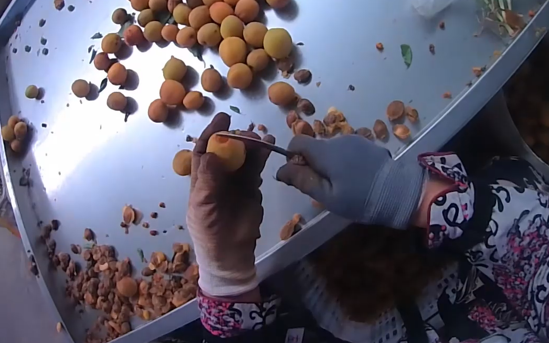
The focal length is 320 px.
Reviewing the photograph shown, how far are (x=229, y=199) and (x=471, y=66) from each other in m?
0.355

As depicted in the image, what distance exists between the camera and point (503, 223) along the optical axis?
228 mm

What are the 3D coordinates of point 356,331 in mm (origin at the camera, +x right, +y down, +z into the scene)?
(188, 373, 660)

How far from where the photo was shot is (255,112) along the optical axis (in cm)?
45.9

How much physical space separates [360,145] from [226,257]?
0.531ft

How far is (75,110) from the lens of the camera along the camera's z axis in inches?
22.79

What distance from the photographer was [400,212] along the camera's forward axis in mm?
251

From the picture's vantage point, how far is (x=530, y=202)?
22.7 cm

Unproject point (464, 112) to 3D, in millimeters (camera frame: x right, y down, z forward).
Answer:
(221, -60, 322)

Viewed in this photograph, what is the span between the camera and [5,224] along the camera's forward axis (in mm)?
946

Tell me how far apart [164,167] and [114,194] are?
12.2 centimetres

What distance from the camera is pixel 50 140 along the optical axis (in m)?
0.598

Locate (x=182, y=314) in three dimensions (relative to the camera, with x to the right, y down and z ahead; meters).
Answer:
(-0.128, 0.213, 0.424)

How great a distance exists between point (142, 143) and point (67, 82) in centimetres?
28.5

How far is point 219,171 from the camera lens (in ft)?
0.924

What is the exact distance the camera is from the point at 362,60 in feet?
1.339

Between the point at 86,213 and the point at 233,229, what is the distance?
0.409 m

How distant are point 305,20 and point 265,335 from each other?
427 mm
